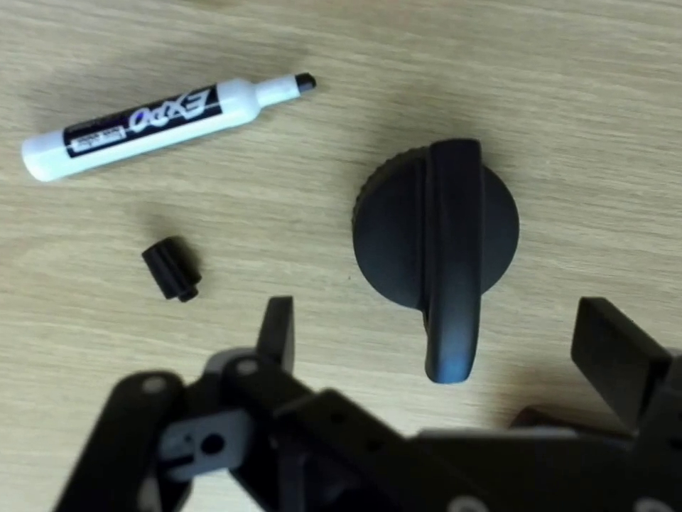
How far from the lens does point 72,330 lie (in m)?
0.252

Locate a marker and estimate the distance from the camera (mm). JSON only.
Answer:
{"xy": [145, 129], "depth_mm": 197}

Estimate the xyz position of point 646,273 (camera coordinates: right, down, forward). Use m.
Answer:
(0.140, 0.008, 0.241)

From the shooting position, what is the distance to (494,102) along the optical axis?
211mm

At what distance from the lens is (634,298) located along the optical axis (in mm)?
245

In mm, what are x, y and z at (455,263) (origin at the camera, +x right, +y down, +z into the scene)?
(39, 3, 177)

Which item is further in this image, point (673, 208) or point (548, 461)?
point (673, 208)

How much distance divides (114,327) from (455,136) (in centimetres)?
18.1

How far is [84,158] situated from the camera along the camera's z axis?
0.202 metres

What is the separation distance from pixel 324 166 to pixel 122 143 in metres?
0.080

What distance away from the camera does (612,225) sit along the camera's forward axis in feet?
0.760

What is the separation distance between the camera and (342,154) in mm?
219

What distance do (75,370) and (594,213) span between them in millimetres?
258

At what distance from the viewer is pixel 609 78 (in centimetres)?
20.8

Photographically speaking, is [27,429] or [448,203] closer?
[448,203]

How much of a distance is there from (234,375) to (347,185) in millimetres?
129

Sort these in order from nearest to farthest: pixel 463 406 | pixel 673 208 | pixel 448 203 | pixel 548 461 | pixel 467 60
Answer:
pixel 548 461
pixel 448 203
pixel 467 60
pixel 673 208
pixel 463 406

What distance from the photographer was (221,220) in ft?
0.755
